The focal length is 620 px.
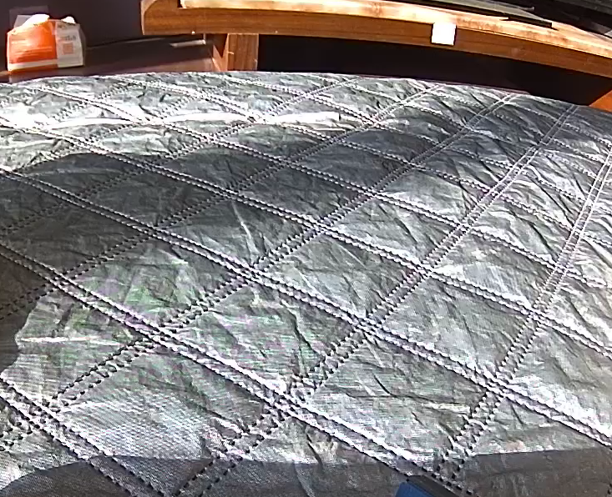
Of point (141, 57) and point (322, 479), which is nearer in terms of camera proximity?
point (322, 479)

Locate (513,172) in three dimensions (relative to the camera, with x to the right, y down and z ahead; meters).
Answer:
(0.130, -0.050, 0.376)

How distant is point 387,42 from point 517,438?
0.870 m

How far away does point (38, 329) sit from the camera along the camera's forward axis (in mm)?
196

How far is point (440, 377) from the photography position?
0.658 ft

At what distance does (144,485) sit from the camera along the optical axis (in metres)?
0.149

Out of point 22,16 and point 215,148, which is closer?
point 215,148

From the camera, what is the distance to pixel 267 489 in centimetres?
15.3

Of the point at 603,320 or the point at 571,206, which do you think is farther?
the point at 571,206

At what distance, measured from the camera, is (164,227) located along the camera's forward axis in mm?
266

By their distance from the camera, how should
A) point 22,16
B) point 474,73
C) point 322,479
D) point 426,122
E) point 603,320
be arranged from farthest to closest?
1. point 474,73
2. point 22,16
3. point 426,122
4. point 603,320
5. point 322,479

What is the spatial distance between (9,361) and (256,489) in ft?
0.301

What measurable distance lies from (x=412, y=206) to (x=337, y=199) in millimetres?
39

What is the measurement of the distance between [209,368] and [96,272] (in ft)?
0.229

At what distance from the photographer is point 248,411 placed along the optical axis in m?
0.177

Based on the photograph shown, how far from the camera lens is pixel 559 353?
0.220 m

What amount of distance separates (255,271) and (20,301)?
9.0 centimetres

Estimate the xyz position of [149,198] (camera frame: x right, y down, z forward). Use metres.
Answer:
(-0.073, -0.025, 0.287)

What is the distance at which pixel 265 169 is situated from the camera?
12.99 inches

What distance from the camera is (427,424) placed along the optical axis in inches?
7.15

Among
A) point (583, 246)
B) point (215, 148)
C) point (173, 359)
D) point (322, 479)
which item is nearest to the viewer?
point (322, 479)

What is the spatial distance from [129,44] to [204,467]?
3.574 ft

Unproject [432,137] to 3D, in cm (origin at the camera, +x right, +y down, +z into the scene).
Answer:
(8.6, -7.6, 41.1)
